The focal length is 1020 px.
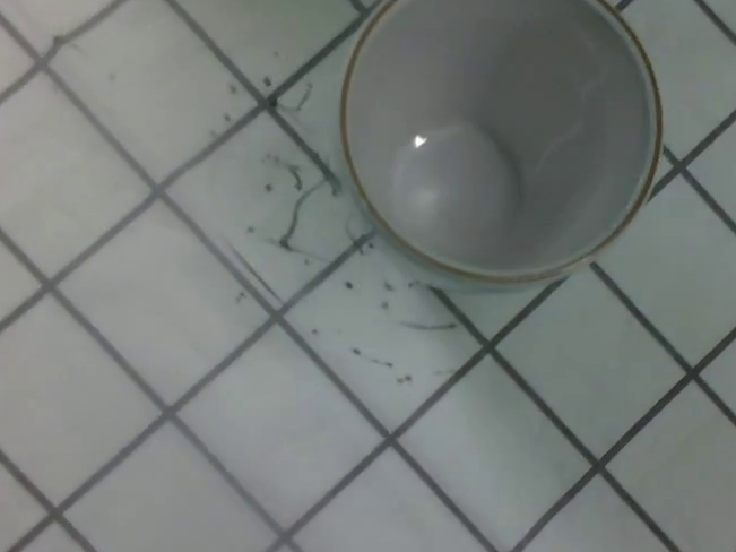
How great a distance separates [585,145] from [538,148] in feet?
0.086

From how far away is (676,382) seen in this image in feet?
0.979

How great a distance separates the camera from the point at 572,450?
0.294 m

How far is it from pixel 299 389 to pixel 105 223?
71mm

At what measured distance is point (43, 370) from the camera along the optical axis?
0.291 meters

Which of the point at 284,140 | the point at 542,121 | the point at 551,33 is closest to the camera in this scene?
the point at 551,33

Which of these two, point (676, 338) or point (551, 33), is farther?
point (676, 338)

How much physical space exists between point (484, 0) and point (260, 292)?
0.105 m

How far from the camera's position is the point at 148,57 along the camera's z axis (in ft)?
1.001

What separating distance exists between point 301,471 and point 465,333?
6.1 centimetres

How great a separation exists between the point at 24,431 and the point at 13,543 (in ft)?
0.099

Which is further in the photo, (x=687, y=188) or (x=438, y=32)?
(x=687, y=188)

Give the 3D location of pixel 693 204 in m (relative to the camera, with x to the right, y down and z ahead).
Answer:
(0.099, -0.022, 0.306)

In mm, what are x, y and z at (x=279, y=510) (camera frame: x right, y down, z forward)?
(-25, 66, 288)

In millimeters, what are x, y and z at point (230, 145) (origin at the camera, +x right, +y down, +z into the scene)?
(-39, -37, 303)

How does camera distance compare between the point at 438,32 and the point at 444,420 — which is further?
the point at 444,420

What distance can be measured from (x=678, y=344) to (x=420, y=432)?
8.2cm

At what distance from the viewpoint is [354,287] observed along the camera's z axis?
0.298 metres

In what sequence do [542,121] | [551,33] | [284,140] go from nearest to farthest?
[551,33] < [542,121] < [284,140]

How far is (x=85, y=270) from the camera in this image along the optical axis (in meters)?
0.296

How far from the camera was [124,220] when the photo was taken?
0.978ft

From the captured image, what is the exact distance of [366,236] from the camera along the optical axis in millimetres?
301

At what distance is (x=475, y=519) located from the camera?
0.952ft
